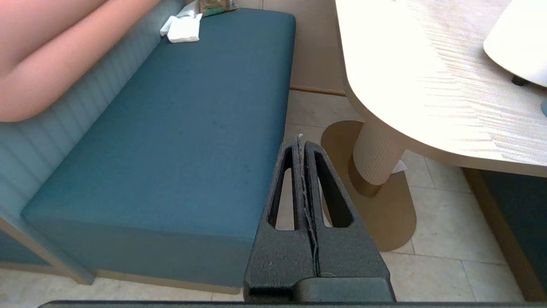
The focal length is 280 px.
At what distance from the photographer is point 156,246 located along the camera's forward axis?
0.65 m

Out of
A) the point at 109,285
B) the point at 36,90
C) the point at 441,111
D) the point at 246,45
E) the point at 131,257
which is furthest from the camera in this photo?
the point at 246,45

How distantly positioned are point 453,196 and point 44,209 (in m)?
1.45

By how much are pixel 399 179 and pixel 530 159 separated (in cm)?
92.7

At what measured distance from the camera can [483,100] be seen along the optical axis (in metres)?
0.44

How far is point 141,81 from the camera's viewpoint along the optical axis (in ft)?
2.97

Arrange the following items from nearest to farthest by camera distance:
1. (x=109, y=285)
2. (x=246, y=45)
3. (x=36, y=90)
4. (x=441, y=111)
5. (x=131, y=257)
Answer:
(x=441, y=111)
(x=36, y=90)
(x=131, y=257)
(x=109, y=285)
(x=246, y=45)

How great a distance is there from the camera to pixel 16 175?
0.59m

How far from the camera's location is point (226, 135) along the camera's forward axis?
2.493 ft

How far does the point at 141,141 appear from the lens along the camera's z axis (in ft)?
2.38

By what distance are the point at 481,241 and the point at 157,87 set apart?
1335 mm

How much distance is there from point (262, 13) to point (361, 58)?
3.259 ft

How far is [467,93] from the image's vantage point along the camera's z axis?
44.7 cm

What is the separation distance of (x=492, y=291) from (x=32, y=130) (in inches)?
57.28

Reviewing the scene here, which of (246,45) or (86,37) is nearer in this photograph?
(86,37)

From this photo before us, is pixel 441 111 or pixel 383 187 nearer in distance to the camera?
pixel 441 111

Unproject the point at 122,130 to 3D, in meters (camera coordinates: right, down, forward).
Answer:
(-0.406, -0.075, 0.750)

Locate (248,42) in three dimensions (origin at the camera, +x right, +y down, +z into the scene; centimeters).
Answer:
(-10.1, -46.3, 112.4)

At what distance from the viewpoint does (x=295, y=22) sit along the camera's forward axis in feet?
4.44

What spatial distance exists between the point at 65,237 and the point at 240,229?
43.5 cm

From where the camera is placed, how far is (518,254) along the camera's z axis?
99.1cm

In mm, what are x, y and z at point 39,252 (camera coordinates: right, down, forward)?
(-596, 241, 708)

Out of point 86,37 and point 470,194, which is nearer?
point 86,37
